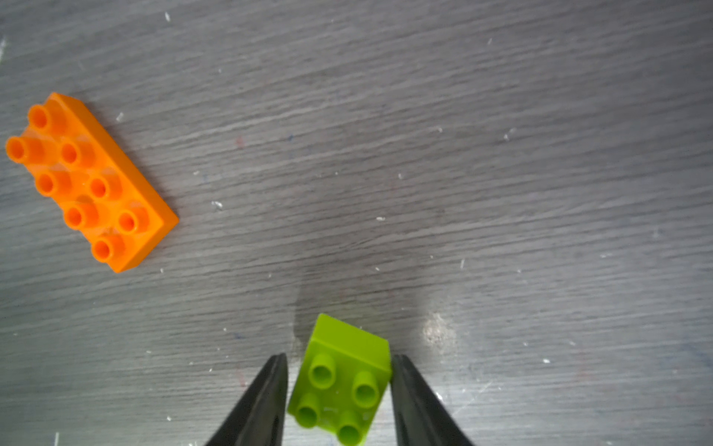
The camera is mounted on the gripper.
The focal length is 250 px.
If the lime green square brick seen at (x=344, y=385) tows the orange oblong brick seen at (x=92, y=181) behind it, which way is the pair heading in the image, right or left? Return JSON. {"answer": "right"}
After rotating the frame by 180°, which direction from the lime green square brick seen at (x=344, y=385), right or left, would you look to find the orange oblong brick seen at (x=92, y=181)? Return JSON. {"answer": "right"}
